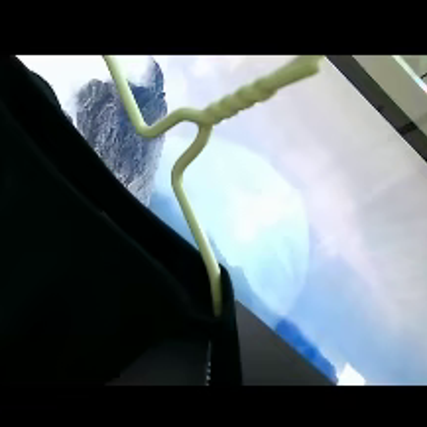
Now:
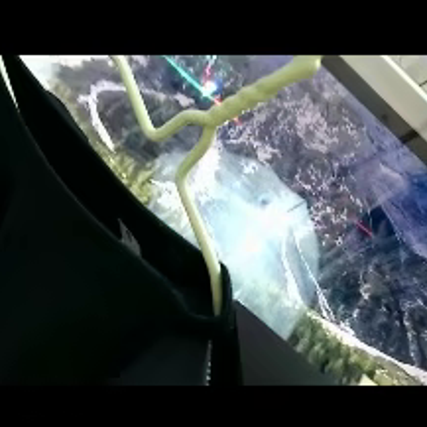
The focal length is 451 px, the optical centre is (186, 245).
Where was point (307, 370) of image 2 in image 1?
on the gripper
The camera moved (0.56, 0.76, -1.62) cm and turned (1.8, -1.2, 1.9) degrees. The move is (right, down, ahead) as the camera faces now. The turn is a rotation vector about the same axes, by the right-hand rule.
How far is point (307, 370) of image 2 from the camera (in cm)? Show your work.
Match in image 1: it moves with the camera, so can't triangulate
Depth by eye ≈ 11.3 cm
